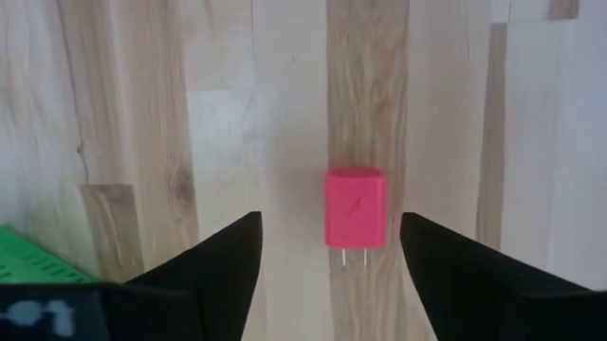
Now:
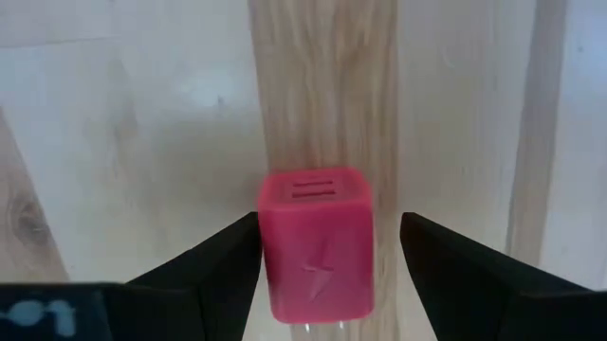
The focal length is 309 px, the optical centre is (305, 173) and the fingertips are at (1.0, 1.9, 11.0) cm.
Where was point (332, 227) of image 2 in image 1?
[364, 191]
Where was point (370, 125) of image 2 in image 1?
[389, 143]
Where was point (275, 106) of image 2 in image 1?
[335, 128]
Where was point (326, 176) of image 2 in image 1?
[362, 172]
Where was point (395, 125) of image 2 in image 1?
[404, 145]
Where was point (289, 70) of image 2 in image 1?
[345, 110]
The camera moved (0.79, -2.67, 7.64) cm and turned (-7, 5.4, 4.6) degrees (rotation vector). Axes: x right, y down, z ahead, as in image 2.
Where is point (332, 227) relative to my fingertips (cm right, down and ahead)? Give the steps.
In image 1: (364, 191)
Lens distortion: small
With the camera's turn undone = (364, 191) rotated by (7, -5.4, -4.6) degrees = (334, 150)
Disparity in y = 150 − 227 = -77 px
Pixels from centre = 150 − 173 = -23 px
Depth = (focal length × move down − pixels from centre × move ahead) ÷ disparity = (309 × (-2.67) − (-23) × 7.64) ÷ (-77) = (-825.03 − (-175.72)) ÷ (-77) = -649.31 ÷ (-77) = 8.4 cm
Right of the camera = (x − centre x) × depth ÷ focal length = (332 − 305) × 8.4 ÷ 309 = 0.7 cm
Down from the camera = (y − centre y) × depth ÷ focal length = (227 − 173) × 8.4 ÷ 309 = 1.5 cm
Offset = (right, down, depth) − fingertips = (0.7, 1.5, 8.4) − (1.0, 1.9, 11.0) = (-0.3, -0.4, -2.6) cm
Between the fingers? maybe
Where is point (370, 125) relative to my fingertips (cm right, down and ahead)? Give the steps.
In image 1: (389, 143)
Lens distortion: small
With the camera's turn undone = (389, 143) rotated by (7, -5.4, -4.6) degrees = (356, 100)
Disparity in y = 100 − 125 = -25 px
Pixels from centre = 100 − 173 = -73 px
Depth = (focal length × move down − pixels from centre × move ahead) ÷ disparity = (309 × (-2.67) − (-73) × 7.64) ÷ (-25) = (-825.03 − (-557.72)) ÷ (-25) = -267.31 ÷ (-25) = 10.7 cm
Right of the camera = (x − centre x) × depth ÷ focal length = (370 − 305) × 10.7 ÷ 309 = 2.3 cm
Down from the camera = (y − centre y) × depth ÷ focal length = (125 − 173) × 10.7 ÷ 309 = -1.7 cm
Offset = (right, down, depth) − fingertips = (2.3, -1.7, 10.7) − (1.0, 1.9, 11.0) = (1.3, -3.6, -0.3) cm
Between the fingers? no
